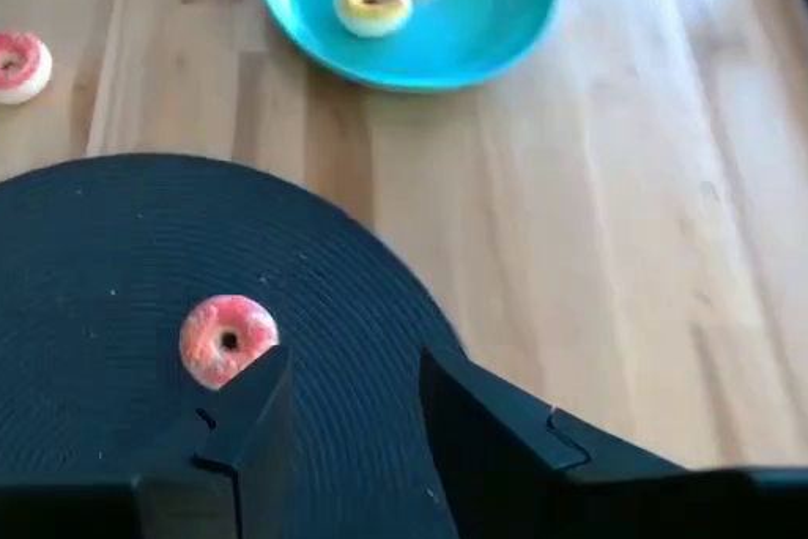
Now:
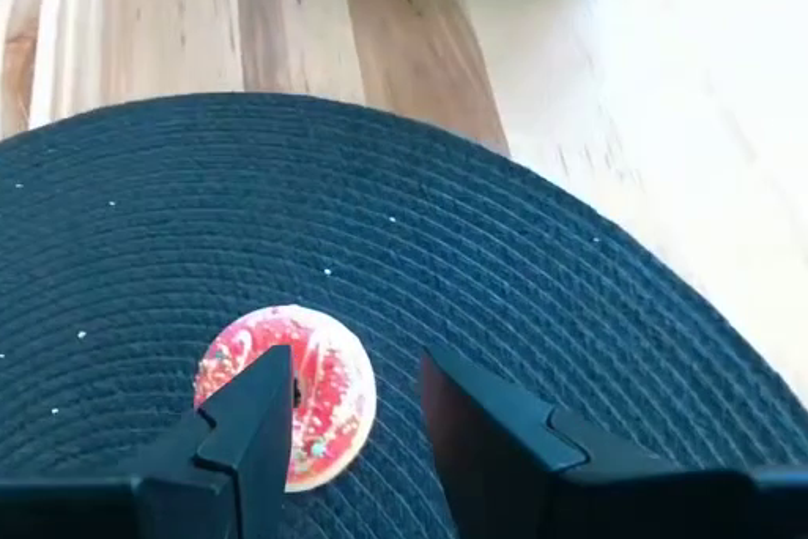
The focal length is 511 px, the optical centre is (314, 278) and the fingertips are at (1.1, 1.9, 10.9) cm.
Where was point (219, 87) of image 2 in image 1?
[214, 153]
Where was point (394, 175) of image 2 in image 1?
[308, 230]
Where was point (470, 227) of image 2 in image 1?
[343, 266]
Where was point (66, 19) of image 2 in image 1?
[118, 84]
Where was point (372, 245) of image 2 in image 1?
[288, 267]
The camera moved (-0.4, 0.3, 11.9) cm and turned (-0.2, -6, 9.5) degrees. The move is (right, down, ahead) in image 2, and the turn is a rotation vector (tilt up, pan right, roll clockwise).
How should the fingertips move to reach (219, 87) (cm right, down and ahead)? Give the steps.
In image 1: (214, 153)
Lens distortion: small
Corrected for the turn = (214, 153) rotated by (0.2, 6, -9.5) degrees = (249, 167)
Disparity in y = 167 - 87 = 80 px
Pixels from centre = 167 - 278 = -111 px
Depth = (focal length · move down - pixels from centre · move ahead) / disparity = (511 · 0.3 - (-111) · 11.9) / 80 = (153.3 - (-1320.9)) / 80 = 1474.2 / 80 = 18.4 cm
Right of the camera = (x - centre x) · depth / focal length = (219 - 314) · 18.4 / 511 = -3.4 cm
Down from the camera = (y - centre y) · depth / focal length = (87 - 278) · 18.4 / 511 = -6.9 cm
Offset = (right, down, depth) - fingertips = (-3.4, -6.9, 18.4) - (1.1, 1.9, 10.9) = (-4.5, -8.8, 7.5) cm
Between the fingers? no
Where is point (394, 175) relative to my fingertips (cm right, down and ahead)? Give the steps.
In image 1: (308, 230)
Lens distortion: small
Corrected for the turn = (308, 230) rotated by (0.2, 6, -9.5) degrees = (353, 225)
Disparity in y = 225 - 175 = 50 px
Pixels from centre = 225 - 278 = -53 px
Depth = (focal length · move down - pixels from centre · move ahead) / disparity = (511 · 0.3 - (-53) · 11.9) / 50 = (153.3 - (-630.7)) / 50 = 784 / 50 = 15.7 cm
Right of the camera = (x - centre x) · depth / focal length = (394 - 314) · 15.7 / 511 = 2.5 cm
Down from the camera = (y - centre y) · depth / focal length = (175 - 278) · 15.7 / 511 = -3.2 cm
Offset = (right, down, depth) - fingertips = (2.5, -3.2, 15.7) - (1.1, 1.9, 10.9) = (1.4, -5.1, 4.8) cm
Between the fingers? no
